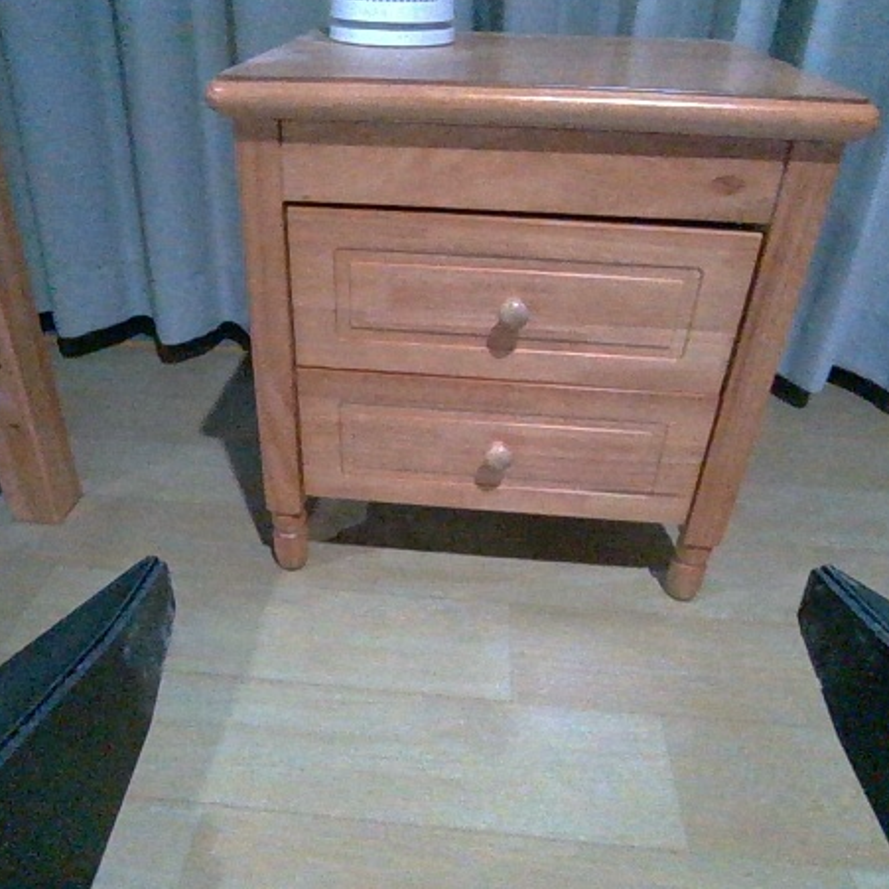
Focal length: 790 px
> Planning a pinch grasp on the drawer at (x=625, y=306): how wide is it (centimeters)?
The width of the drawer at (x=625, y=306) is 13.3 centimeters.
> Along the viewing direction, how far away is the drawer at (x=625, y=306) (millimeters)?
In camera coordinates, the drawer at (x=625, y=306) has a depth of 623 millimeters.
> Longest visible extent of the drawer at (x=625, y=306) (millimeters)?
Taking its longest dimension, the drawer at (x=625, y=306) measures about 354 millimeters.
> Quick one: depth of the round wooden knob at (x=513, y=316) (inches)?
In camera coordinates, the round wooden knob at (x=513, y=316) has a depth of 24.8 inches.
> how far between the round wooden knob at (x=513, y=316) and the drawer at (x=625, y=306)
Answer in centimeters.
The segment joining the round wooden knob at (x=513, y=316) and the drawer at (x=625, y=306) has a length of 8.9 centimeters.
